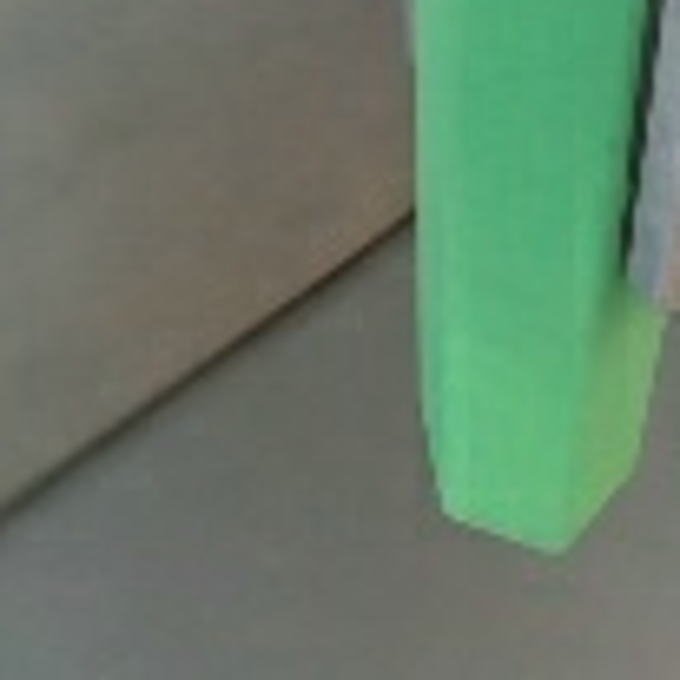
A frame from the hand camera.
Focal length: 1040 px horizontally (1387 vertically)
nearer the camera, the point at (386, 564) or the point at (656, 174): The point at (656, 174)
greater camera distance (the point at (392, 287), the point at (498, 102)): The point at (392, 287)
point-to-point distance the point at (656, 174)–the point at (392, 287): 13.1 inches
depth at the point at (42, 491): 16.4 inches
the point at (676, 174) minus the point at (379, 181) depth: -13.4 inches
